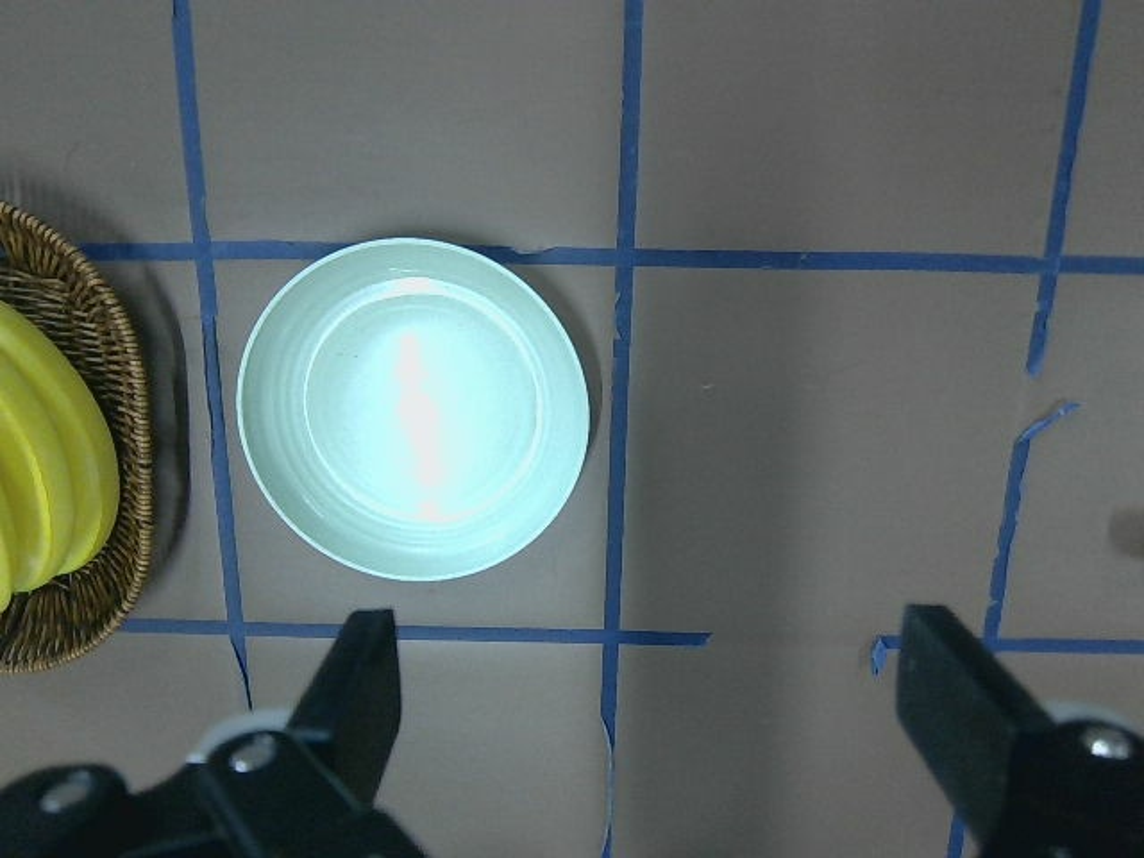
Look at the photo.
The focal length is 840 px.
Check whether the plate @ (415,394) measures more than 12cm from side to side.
Yes.

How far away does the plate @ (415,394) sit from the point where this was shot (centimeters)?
48.3

